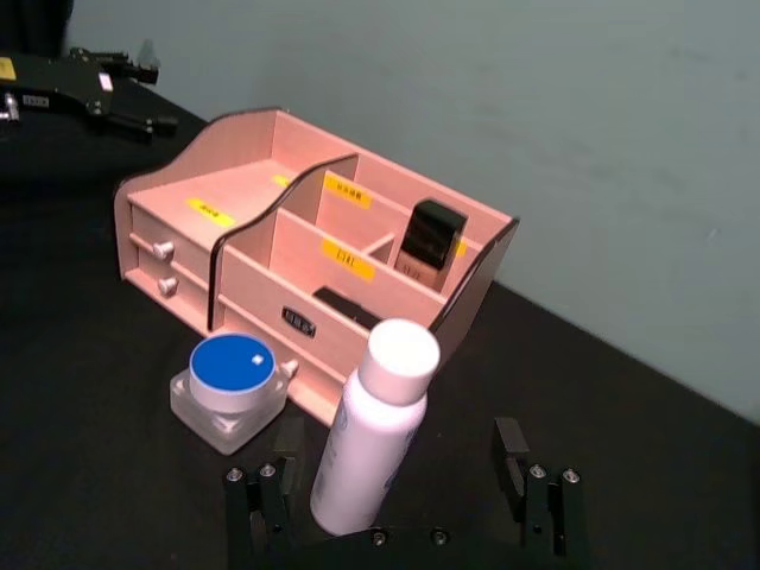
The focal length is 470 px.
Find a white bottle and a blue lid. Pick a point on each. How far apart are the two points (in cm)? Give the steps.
White bottle: at (381, 410), depth: about 22.0 cm
Blue lid: at (230, 362), depth: about 30.2 cm
Offset across the image: about 9.7 cm
Depth offset = 30.2 - 22.0 = 8.2 cm
Distance = sqrt(offset across the image^2 + depth offset^2) = sqrt(9.7^2 + 8.2^2) = 12.7 cm
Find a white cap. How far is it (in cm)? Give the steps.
Pixel: (401, 356)
Edge pixels: (382, 399), (415, 323)
Apparent span = sqrt((415 - 382)^2 + (399 - 323)^2) = 83 px
Actual span: about 4.0 cm
Distance = focal length * actual span / apparent span = 470 * 4.0 / 83 = 22.7 cm
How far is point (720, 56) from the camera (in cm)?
40.5
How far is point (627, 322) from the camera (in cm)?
53.1
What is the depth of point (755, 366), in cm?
47.6
